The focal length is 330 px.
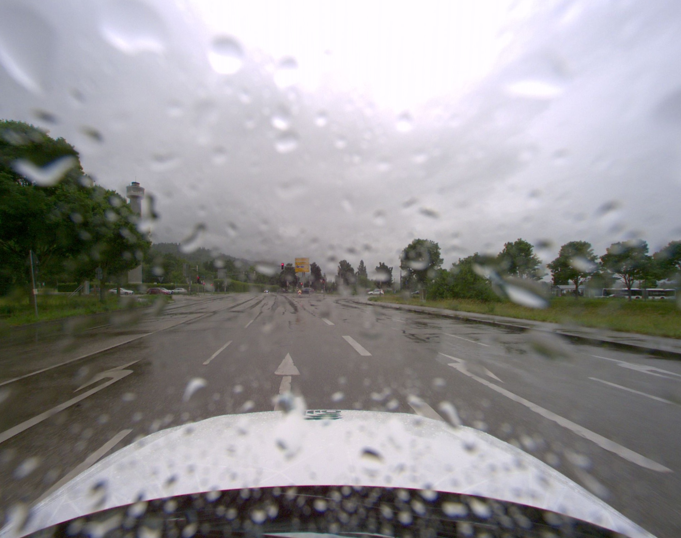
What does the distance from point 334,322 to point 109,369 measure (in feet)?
30.0

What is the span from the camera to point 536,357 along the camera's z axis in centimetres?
742

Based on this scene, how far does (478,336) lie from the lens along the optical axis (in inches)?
417

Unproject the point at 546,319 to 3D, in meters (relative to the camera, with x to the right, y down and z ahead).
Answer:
(8.33, 2.09, 14.34)

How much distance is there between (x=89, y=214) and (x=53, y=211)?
6.64ft

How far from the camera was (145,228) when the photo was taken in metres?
31.8

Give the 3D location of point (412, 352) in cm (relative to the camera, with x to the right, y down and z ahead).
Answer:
(163, 192, 779)

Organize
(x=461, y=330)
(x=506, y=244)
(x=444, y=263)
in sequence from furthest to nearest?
(x=506, y=244) > (x=444, y=263) > (x=461, y=330)

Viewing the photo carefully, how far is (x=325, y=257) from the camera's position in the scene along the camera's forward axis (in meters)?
60.1

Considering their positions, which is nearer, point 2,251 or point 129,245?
point 2,251

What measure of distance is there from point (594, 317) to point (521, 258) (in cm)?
4473

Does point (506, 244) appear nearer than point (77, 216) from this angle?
No

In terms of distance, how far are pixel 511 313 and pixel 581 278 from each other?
5095 cm

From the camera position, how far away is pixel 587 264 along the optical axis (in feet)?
183

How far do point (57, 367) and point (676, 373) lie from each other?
1163 centimetres

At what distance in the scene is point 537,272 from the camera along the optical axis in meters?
54.2

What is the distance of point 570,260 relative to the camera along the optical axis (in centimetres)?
5654

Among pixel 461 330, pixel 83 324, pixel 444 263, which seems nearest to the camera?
pixel 461 330

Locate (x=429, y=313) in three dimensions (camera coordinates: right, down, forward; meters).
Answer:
(5.14, 2.66, 20.09)

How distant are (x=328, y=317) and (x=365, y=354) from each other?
9201 millimetres

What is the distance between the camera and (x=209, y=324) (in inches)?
519

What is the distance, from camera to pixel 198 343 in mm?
8948

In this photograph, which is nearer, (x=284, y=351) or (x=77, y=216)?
(x=284, y=351)
